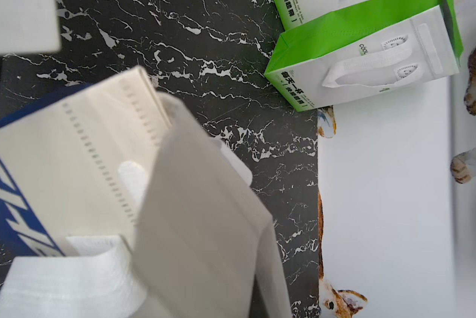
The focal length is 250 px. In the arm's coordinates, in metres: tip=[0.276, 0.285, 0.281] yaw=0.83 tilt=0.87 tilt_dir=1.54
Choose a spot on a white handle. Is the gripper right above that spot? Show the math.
White handle: pixel (387, 57)
Spot straight below the gripper: (91, 200)
Gap right in the picture ≈ 0.289 m
Gap up in the picture ≈ 0.168 m
Picture right, in the arm's axes = (cos(yaw), sin(yaw)) = (cos(0.83), sin(0.83)) = (0.675, 0.738)
Picture up, in the arm's axes = (-sin(yaw), cos(yaw)) = (-0.738, 0.675)
Move = gap right × picture right + gap up × picture up = 0.289 × (0.675, 0.738) + 0.168 × (-0.738, 0.675) = (0.071, 0.327) m
Target = tip + move = (0.276, 0.285) + (0.071, 0.327) = (0.347, 0.612) m
Length of the move = √(0.071² + 0.327²) = 0.335 m
Lined up (within 0.02 m)? 0.335 ≥ 0.02, so no
